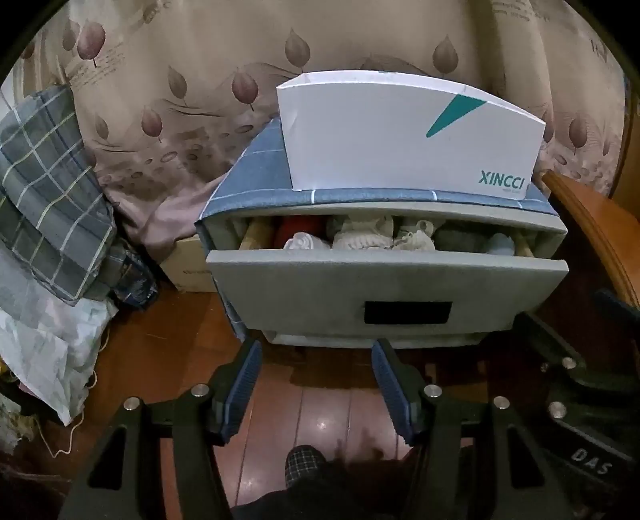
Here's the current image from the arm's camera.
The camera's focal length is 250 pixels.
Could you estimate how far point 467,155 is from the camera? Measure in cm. 19.1
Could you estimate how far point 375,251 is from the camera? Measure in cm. 21.9
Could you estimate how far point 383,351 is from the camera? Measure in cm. 10.2
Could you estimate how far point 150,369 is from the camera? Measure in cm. 57.6
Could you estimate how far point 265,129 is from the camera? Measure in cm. 41.7
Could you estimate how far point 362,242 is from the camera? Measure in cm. 27.5
